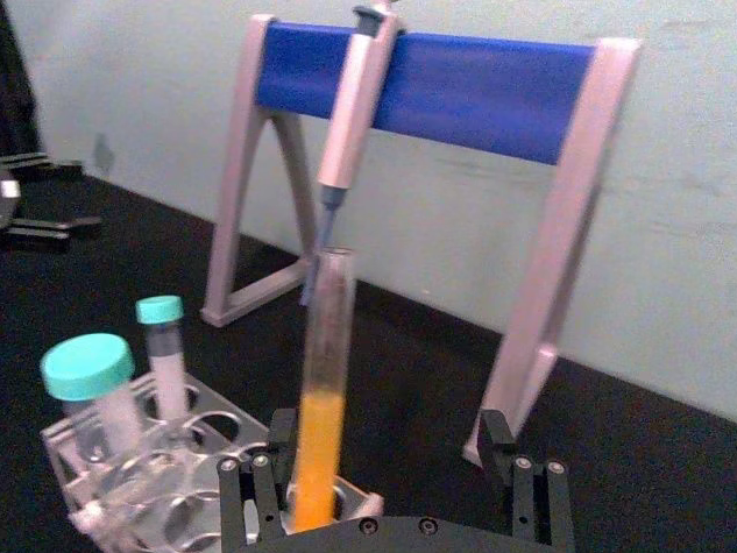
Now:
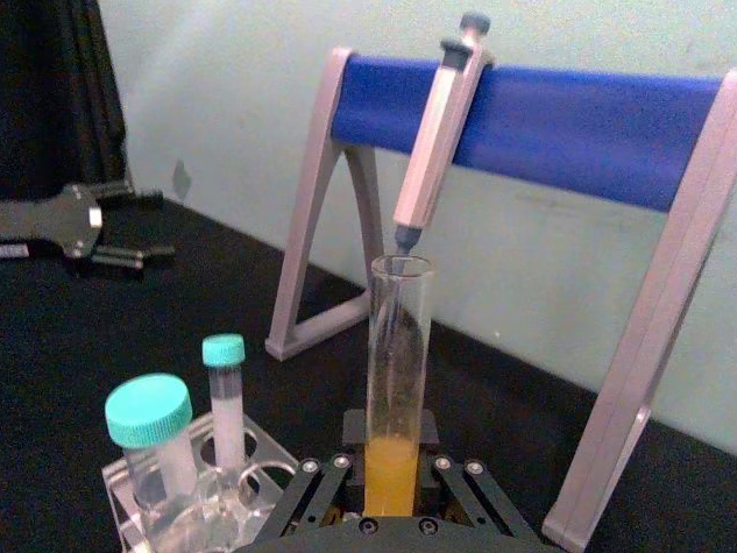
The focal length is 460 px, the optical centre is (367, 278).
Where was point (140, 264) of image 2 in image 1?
[63, 235]
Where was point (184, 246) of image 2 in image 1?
[110, 218]
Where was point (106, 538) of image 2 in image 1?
[51, 502]
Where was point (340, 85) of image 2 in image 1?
[262, 51]
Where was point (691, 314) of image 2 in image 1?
[587, 261]
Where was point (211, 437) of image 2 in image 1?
[152, 394]
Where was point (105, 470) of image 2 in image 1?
[46, 431]
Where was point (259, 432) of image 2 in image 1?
[200, 386]
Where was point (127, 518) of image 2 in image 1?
[75, 475]
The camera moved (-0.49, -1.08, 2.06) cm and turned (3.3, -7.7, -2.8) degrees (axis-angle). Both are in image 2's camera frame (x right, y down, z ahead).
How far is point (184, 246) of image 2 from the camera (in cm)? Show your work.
Same point in image 1: (110, 218)
Lens distortion: small
Corrected for the turn = (110, 218) rotated by (-3.3, 7.7, 2.8) degrees = (189, 237)
Parallax in y = 237 - 246 = -9 px, too small to triangulate
Estimated depth ≈ 67.1 cm
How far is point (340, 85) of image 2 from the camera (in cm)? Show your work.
Same point in image 1: (262, 51)
Lens distortion: small
Corrected for the turn = (262, 51) rotated by (-3.3, 7.7, 2.8) degrees = (337, 84)
Parallax in x = 337 - 340 = -3 px, too small to triangulate
Estimated depth ≈ 37.3 cm
